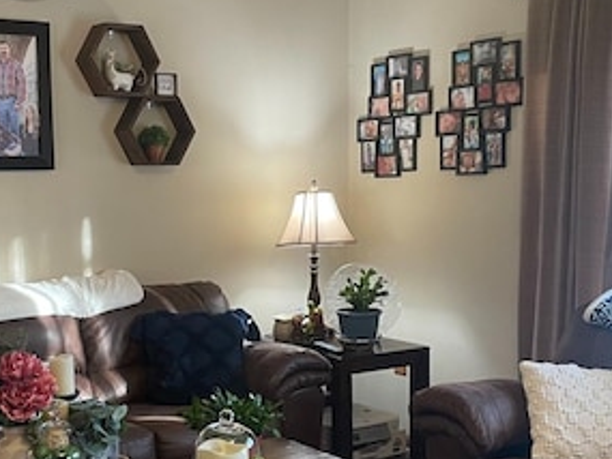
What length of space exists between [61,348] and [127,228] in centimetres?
86

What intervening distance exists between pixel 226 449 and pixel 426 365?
198cm

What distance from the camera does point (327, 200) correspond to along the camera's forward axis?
4.75 m

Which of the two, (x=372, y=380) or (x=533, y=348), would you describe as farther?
(x=372, y=380)

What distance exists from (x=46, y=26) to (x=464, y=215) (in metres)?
2.11

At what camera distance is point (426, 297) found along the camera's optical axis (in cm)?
496

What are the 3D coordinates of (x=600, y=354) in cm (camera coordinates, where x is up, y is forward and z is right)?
(-44, 352, 102)

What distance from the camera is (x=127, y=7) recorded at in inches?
179

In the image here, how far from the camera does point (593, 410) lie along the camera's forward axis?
322 cm

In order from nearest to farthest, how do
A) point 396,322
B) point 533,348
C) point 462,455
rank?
point 462,455
point 533,348
point 396,322

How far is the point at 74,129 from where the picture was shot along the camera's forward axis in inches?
174

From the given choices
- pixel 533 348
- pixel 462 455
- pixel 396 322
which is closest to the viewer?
pixel 462 455

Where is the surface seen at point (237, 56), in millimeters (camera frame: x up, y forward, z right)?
(856, 4936, -349)

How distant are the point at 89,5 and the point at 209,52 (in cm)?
66

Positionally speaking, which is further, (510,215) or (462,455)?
(510,215)

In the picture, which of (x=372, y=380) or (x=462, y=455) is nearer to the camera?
(x=462, y=455)

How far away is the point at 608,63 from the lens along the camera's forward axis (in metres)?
3.96

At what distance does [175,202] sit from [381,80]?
126cm

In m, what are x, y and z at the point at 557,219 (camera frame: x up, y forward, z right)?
(0.03, 4.15, 1.02)

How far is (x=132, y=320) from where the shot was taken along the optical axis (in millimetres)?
4187

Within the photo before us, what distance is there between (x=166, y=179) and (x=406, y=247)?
4.18 ft

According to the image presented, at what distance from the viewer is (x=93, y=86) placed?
441 cm

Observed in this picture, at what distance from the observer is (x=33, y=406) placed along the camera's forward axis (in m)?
2.36
